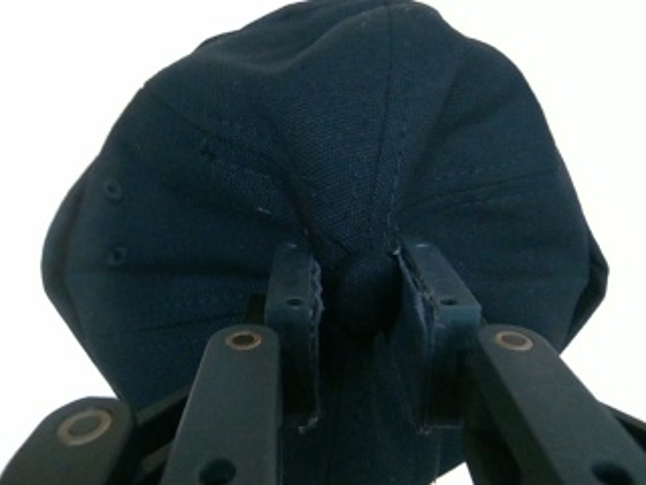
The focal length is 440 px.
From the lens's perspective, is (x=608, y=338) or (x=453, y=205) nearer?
(x=453, y=205)

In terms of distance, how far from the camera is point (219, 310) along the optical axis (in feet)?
0.370

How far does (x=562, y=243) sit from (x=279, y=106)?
93 millimetres

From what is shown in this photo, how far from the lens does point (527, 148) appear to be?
0.129m

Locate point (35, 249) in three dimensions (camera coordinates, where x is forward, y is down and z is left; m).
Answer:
(0.187, 0.003, 0.124)

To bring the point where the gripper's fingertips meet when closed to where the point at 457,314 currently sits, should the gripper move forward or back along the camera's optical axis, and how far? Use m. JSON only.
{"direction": "back", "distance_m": 0.038}

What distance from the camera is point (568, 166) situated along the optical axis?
0.662 ft

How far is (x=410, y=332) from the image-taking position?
8.6cm

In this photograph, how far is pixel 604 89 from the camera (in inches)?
7.90

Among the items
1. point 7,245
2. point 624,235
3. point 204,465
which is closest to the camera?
point 204,465

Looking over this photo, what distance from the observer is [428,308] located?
0.078m

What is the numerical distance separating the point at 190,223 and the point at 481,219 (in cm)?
8.0

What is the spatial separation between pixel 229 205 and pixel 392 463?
74 millimetres

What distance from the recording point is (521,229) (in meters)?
0.127

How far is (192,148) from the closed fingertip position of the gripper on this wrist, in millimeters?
52

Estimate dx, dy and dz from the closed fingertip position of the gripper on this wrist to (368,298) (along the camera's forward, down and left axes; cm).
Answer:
(-1.8, 0.6, -0.3)

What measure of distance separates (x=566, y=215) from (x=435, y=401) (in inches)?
3.26

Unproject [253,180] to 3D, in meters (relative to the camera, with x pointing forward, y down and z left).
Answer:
(0.109, -0.015, 0.017)

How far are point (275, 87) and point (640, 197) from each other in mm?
191

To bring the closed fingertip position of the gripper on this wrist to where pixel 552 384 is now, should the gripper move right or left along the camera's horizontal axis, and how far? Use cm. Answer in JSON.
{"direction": "right", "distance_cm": 2.4}

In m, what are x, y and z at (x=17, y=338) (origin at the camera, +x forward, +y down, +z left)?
(0.189, 0.042, 0.134)

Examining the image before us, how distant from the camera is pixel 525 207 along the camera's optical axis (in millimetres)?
126

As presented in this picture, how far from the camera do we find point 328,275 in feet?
0.318

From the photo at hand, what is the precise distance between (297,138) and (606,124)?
0.566 ft

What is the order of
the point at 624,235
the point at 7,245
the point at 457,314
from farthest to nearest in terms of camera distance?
the point at 624,235
the point at 7,245
the point at 457,314

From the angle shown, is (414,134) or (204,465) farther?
(414,134)

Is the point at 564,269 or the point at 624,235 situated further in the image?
the point at 624,235
